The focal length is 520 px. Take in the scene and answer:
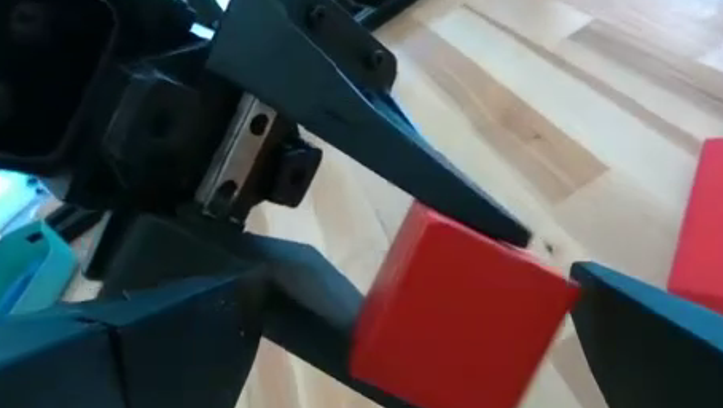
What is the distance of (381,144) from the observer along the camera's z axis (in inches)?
4.24

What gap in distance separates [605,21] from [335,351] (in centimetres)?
37.4

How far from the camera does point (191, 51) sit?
13.5cm

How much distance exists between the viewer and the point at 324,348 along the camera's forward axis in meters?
0.11

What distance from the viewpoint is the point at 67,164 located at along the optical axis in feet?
0.42

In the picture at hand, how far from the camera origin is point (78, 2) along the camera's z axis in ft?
0.39

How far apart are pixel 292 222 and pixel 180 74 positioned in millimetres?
290

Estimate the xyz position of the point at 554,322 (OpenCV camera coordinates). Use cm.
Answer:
(3.2, 2.0, 8.6)

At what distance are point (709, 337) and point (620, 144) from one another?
259 mm

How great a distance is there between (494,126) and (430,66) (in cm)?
13.1

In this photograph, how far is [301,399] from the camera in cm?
29.8

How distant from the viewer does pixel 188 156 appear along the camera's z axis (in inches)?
5.42

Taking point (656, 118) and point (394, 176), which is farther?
point (656, 118)

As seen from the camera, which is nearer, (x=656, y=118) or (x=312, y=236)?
(x=656, y=118)

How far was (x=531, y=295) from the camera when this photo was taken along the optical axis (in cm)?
8.6

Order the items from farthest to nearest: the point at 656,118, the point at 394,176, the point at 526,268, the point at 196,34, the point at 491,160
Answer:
the point at 491,160 > the point at 656,118 > the point at 196,34 > the point at 394,176 > the point at 526,268

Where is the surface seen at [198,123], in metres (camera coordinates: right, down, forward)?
(-0.043, -0.021, 0.136)

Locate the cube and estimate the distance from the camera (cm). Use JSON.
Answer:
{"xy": [465, 322], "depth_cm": 8.7}
